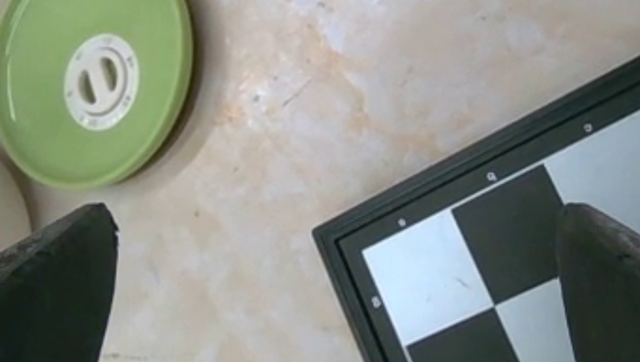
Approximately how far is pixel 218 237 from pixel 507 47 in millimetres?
142

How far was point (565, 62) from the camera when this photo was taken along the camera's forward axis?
0.28 meters

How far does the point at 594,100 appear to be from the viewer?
256 mm

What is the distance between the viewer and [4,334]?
0.339ft

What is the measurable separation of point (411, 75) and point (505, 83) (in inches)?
1.45

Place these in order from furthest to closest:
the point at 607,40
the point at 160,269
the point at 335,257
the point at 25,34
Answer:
the point at 25,34 → the point at 160,269 → the point at 335,257 → the point at 607,40

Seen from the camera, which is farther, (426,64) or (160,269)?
(160,269)

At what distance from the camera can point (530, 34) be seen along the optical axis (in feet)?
0.94

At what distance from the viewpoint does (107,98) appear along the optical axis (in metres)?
0.36

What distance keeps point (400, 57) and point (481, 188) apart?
0.217ft

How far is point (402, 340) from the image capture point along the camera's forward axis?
284 millimetres

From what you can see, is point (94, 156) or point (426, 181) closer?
point (426, 181)

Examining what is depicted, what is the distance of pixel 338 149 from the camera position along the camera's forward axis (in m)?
0.32

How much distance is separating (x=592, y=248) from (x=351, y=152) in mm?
192

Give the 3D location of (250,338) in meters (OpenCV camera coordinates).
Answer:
(-0.028, 0.063, 0.336)

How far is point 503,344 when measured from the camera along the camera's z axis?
10.52 inches

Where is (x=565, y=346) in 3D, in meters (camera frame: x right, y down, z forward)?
(0.078, 0.052, 0.258)

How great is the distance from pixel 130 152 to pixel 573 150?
186 millimetres

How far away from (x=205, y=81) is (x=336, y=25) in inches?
2.58

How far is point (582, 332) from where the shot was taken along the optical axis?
0.14 m

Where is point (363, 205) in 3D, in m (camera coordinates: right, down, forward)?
(0.016, 0.008, 0.292)

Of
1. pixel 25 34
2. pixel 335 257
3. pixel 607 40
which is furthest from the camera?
pixel 25 34
